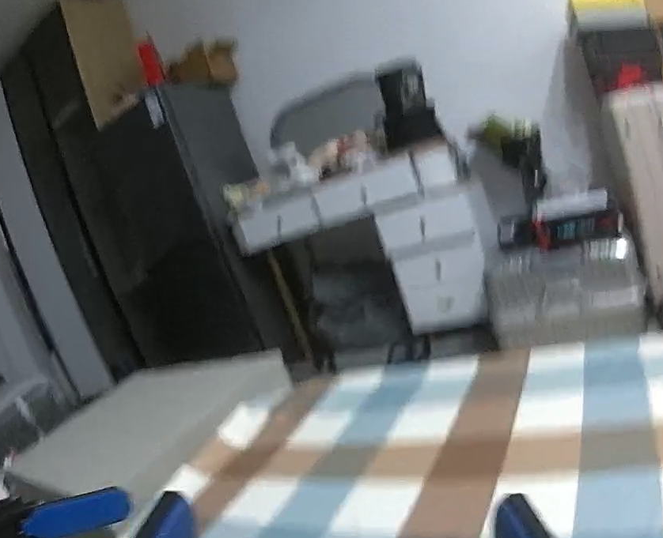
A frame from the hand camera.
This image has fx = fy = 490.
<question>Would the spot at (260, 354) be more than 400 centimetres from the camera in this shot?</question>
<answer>no</answer>
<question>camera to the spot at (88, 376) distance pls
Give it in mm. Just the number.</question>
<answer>2926</answer>
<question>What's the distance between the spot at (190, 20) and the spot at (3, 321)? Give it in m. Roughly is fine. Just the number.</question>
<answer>2.44</answer>
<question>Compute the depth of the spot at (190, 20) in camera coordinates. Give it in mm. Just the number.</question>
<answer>2354</answer>
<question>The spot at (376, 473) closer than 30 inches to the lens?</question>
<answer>yes</answer>
